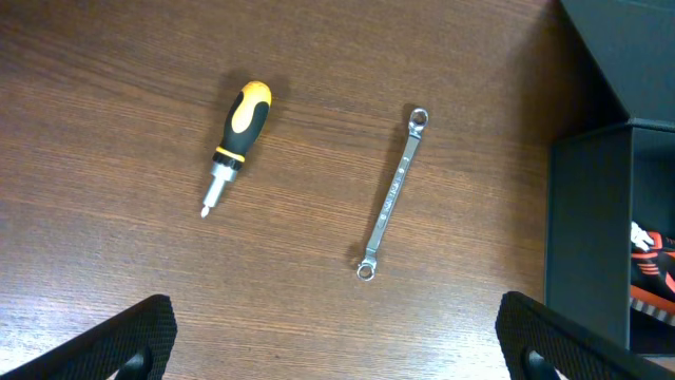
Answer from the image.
What about the yellow-black screwdriver at [249, 110], within 9cm of the jaw tips? Yes or no? No
Can you tell me the distance from the gripper's fingers to the silver wrench at [418, 121]? Use a full sentence. The gap between the jaw tips and the silver wrench at [418, 121] is about 26.3cm.
